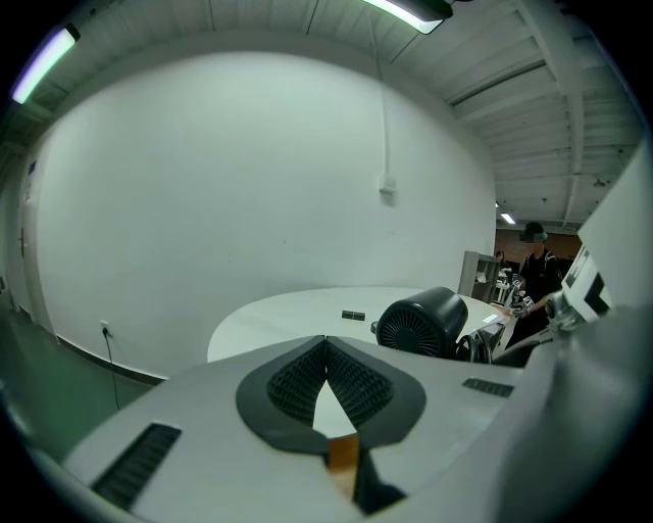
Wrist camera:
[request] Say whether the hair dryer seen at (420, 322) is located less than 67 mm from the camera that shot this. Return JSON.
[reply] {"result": false}
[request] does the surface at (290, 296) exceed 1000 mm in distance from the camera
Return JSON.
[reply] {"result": false}
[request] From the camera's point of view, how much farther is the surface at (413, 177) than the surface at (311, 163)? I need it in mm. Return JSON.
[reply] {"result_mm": 193}
